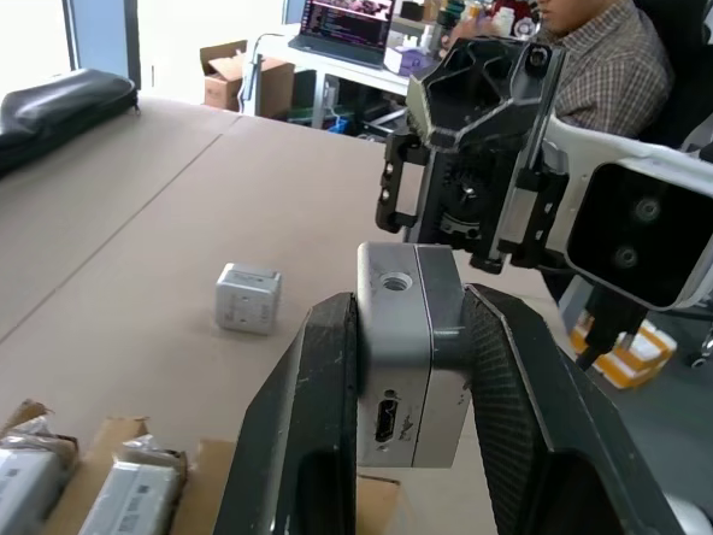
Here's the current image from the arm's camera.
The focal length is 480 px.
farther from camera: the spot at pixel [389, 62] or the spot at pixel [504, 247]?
the spot at pixel [389, 62]

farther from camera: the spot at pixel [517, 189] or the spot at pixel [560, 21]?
the spot at pixel [560, 21]

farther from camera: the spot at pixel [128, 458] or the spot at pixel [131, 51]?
the spot at pixel [131, 51]

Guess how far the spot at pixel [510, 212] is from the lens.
14.9 cm

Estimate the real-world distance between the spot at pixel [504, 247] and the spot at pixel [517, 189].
2.0 cm

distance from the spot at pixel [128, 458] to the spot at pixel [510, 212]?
16.7 cm

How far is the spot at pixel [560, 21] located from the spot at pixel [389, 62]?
51.7 cm

